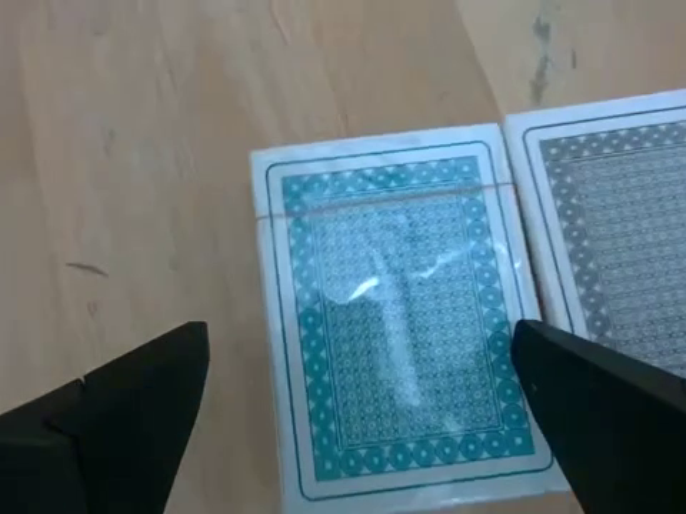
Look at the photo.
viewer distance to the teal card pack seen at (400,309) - 11.3 cm
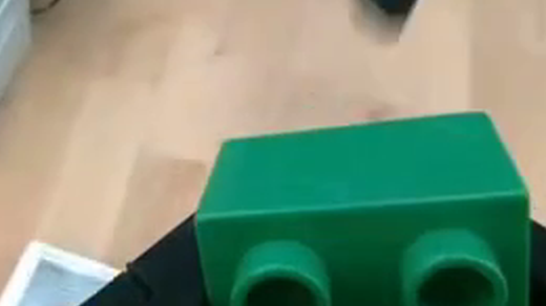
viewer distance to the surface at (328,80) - 51.9 cm
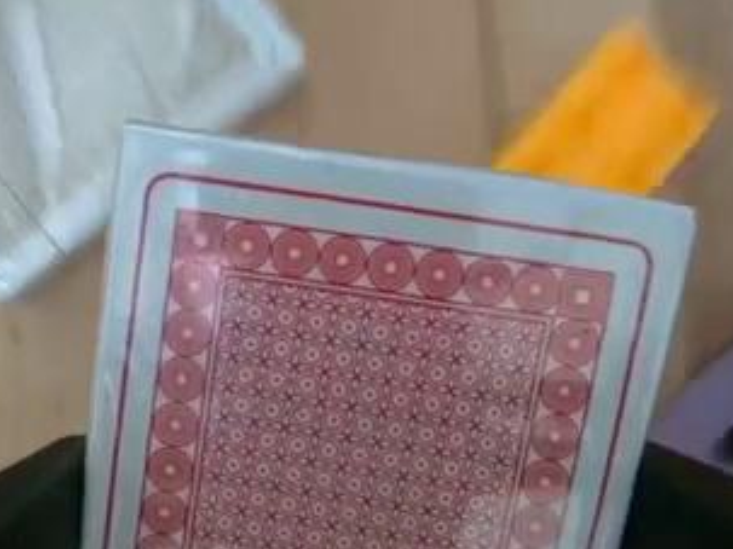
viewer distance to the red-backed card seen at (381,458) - 9.1 cm
